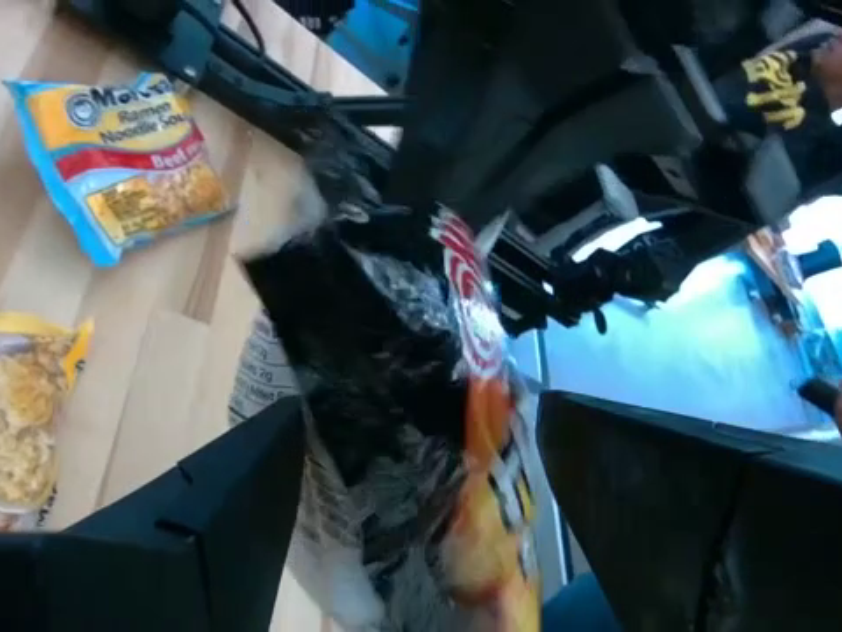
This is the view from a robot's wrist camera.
### To push the light-blue Maruchan packet at (113,139) off the nearer of the photo's left and right edges, which side of it do I poke, left or right? Answer in JSON.
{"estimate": "right"}

### If you read the photo like a line of English text, does the light-blue Maruchan packet at (113,139) come after or before the middle? Answer in JSON.
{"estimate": "before"}

